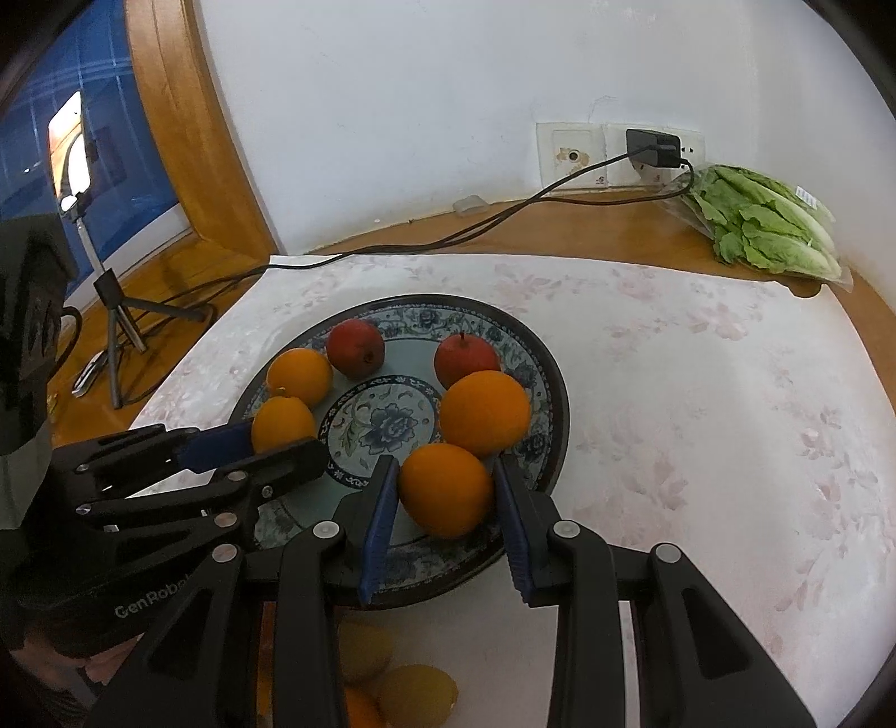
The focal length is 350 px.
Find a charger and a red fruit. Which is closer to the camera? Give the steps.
Charger: pixel (648, 148), depth ≈ 25.7 cm
Red fruit: pixel (356, 347), depth ≈ 17.3 cm
Depths: 17.3 < 25.7
Answer: red fruit
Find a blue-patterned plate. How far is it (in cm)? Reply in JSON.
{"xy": [387, 413], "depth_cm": 17.0}
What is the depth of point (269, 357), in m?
0.232
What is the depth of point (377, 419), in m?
0.168
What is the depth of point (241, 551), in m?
0.064
